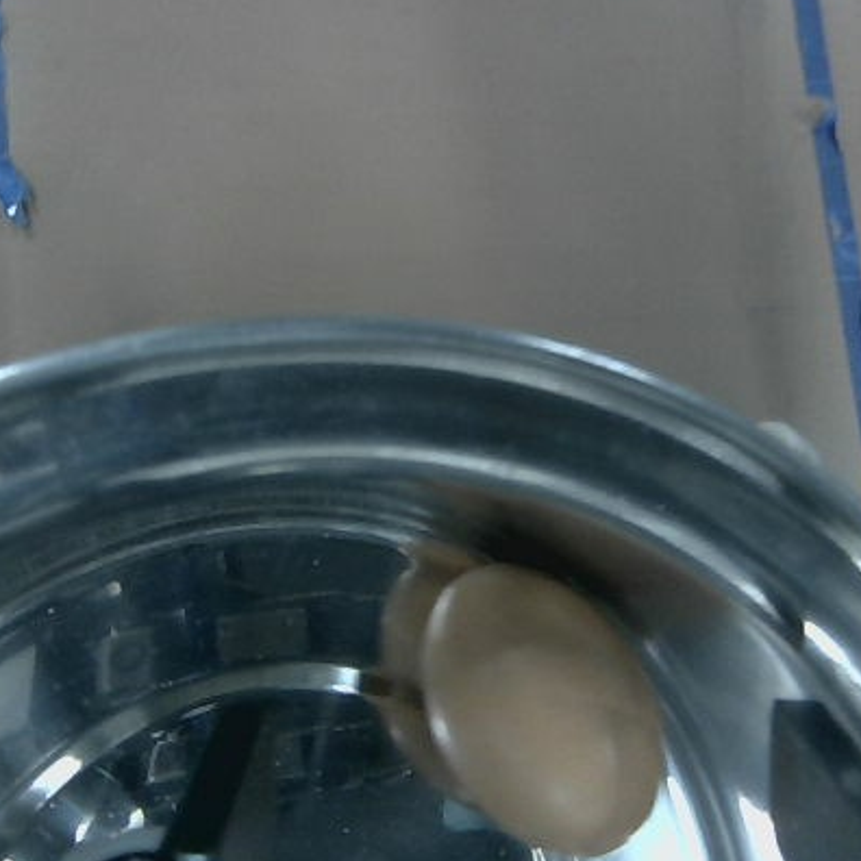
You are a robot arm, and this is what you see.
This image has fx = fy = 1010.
Only counting the approach direction, the brown egg near x=535, y=688 is forward of the fingertip plane by 2 centimetres.
